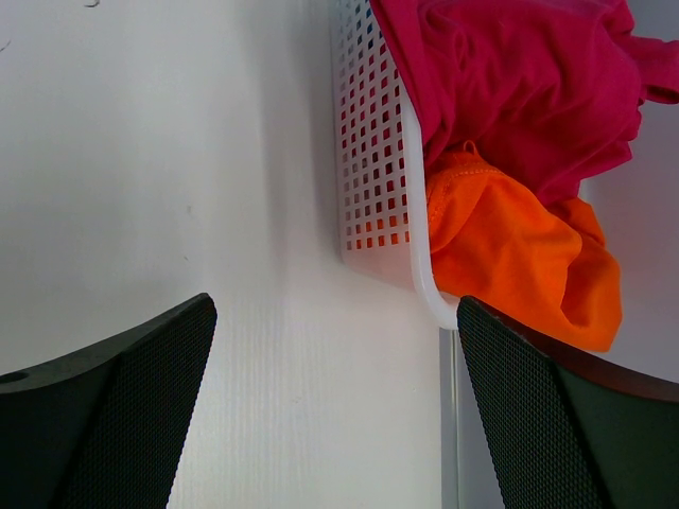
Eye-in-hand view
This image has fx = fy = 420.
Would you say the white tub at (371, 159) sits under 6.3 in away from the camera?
no
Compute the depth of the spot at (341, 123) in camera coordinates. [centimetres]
The camera is 30.0 cm from the spot at (341, 123).
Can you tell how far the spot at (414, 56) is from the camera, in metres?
0.209 m from the camera.
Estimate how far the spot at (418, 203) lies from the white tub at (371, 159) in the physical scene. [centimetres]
~6.0 cm
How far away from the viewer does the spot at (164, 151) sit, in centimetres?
Somewhere near 23.6 cm.
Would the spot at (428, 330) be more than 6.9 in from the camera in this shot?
yes
